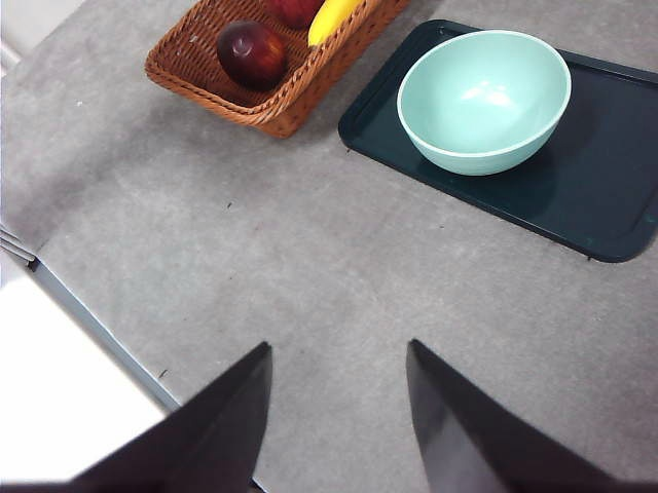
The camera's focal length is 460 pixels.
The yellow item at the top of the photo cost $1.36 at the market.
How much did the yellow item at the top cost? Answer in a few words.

$1.36

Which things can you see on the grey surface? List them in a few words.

Wicker basket, dark red fruits, banana, bowl, dark tray

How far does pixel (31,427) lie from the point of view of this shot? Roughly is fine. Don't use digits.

three hundred eighty-two millimetres

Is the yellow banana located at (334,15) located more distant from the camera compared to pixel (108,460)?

yes

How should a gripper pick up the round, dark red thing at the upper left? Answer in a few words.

Gently, to avoid bruising it

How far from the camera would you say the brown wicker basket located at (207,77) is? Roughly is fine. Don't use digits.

five hundred fourteen millimetres

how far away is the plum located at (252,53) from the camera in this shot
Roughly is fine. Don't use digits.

four hundred thirty-six millimetres

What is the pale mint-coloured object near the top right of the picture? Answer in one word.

Bowl

